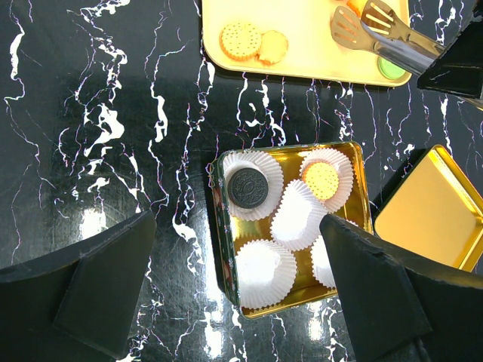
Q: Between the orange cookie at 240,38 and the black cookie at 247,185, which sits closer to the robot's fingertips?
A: The black cookie.
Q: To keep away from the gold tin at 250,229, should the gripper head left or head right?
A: Left.
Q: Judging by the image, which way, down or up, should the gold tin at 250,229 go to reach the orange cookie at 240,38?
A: Up.
